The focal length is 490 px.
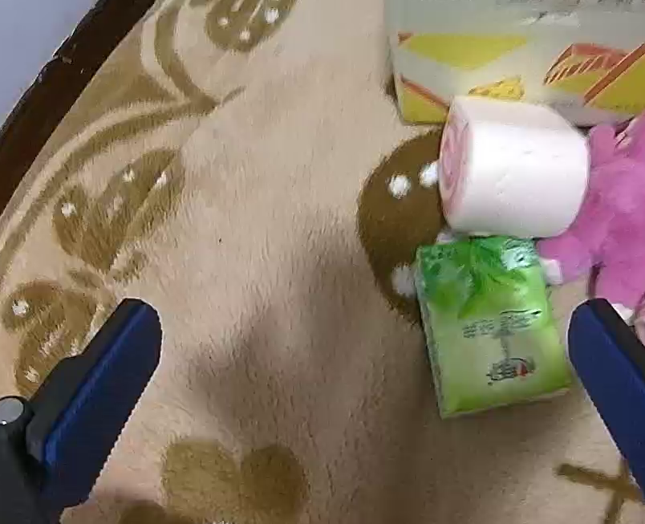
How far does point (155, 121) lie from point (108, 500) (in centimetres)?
24.9

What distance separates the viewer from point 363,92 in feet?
0.913

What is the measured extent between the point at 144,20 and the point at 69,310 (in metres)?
0.279

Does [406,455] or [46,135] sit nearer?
[406,455]

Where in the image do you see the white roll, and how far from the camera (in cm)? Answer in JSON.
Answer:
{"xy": [513, 172], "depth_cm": 17.2}

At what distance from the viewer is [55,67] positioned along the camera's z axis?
99.7cm

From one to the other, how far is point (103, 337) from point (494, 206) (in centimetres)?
14.4

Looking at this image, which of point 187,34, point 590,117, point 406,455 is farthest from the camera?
point 187,34

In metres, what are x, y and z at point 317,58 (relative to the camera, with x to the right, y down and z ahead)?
(-0.005, -0.128, 0.296)

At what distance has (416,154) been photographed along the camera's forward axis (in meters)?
0.257

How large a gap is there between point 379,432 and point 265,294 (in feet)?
0.285

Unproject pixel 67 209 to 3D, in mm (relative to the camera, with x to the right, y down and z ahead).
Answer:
(-176, -28, 310)

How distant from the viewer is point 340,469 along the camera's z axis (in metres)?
0.208

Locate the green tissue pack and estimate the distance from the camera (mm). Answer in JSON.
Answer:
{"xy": [489, 329], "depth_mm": 192}

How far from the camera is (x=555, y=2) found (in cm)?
16.0

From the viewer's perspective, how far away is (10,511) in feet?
0.173

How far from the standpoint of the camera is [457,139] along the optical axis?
0.637ft

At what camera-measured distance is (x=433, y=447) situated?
0.205 meters

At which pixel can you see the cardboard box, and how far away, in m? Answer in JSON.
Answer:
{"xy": [606, 24], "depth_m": 0.165}

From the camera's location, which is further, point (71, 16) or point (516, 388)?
point (71, 16)
